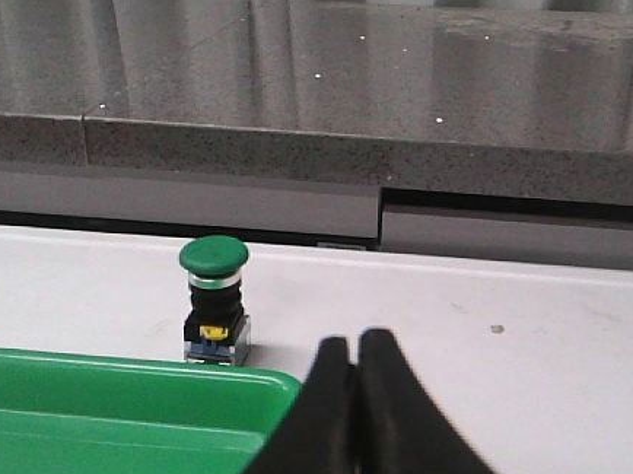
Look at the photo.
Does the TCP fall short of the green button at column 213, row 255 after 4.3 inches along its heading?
Yes.

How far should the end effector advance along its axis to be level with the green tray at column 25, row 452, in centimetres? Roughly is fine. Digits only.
19

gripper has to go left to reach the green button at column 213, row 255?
Yes.

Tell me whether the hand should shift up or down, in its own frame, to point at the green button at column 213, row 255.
down

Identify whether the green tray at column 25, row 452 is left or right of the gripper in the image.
left

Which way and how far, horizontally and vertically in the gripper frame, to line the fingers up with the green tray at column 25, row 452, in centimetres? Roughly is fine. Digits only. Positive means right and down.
(-17, 18)

